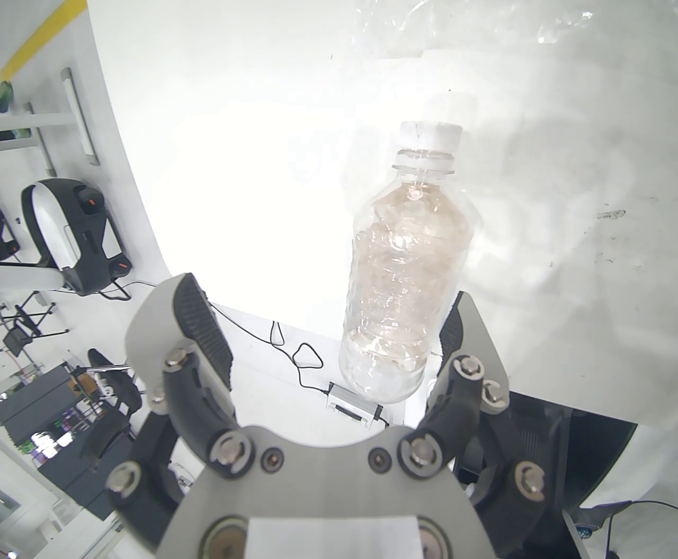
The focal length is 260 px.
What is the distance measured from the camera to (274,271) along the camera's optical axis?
259mm

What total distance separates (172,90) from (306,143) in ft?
0.465

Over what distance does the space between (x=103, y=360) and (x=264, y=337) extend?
115.5 cm

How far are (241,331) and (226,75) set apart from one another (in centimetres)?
136.4

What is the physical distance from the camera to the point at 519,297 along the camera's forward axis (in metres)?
0.170

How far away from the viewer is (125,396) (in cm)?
152.2

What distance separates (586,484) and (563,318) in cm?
73.2

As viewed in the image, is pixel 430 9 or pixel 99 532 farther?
pixel 99 532

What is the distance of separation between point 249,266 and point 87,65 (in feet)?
5.336

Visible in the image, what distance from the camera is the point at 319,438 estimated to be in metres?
1.571

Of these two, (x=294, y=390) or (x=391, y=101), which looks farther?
(x=294, y=390)

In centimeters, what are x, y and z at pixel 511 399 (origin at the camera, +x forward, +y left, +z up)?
(58.6, -43.5, -28.2)

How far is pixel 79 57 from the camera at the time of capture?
3.381 ft

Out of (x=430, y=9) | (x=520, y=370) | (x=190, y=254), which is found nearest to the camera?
(x=430, y=9)

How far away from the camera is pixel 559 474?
0.513 metres

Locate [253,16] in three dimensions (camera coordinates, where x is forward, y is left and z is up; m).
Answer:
(0.158, 0.052, 0.178)

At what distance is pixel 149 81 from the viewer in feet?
0.714

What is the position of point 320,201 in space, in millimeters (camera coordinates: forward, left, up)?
(201, 7, 64)

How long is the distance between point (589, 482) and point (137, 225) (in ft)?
6.905

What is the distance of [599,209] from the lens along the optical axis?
0.425 ft

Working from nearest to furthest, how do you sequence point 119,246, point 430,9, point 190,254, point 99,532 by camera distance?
point 430,9, point 190,254, point 119,246, point 99,532

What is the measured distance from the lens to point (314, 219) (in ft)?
0.692
